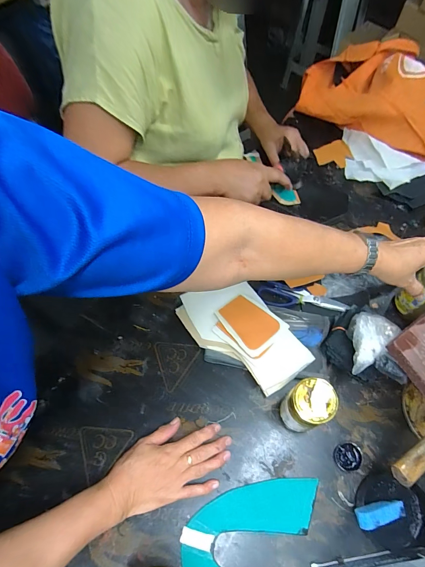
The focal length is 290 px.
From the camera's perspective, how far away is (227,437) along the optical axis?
0.401 meters

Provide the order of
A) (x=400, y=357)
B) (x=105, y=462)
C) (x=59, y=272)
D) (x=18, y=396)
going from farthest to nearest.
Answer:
(x=105, y=462), (x=400, y=357), (x=18, y=396), (x=59, y=272)

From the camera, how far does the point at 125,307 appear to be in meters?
0.545

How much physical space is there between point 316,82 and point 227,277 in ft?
2.605

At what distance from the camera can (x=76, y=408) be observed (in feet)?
1.479

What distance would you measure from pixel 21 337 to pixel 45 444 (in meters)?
0.304

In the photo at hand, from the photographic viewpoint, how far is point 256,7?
0.764 metres

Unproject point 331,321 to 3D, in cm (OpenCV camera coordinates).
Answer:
(21.7, 7.4, 49.4)

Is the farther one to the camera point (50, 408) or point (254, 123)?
point (254, 123)

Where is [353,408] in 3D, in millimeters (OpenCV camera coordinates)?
(232, 207, 416)

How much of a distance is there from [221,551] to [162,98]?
0.683 m

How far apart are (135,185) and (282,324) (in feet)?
1.036

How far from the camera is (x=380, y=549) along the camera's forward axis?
0.304 meters

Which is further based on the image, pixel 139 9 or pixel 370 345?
pixel 139 9

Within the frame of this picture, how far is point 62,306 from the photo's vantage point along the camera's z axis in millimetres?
551

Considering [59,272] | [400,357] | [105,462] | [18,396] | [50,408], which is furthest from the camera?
[50,408]

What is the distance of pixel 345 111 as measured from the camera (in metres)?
0.753

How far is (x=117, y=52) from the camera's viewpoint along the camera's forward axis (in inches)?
18.90

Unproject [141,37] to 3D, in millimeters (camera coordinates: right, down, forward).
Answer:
(-88, -324, 493)

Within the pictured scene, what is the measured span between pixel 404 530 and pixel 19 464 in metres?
0.552

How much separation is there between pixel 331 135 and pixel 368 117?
0.339ft

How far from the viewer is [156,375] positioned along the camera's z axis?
47.3 cm

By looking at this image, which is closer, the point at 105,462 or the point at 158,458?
the point at 158,458
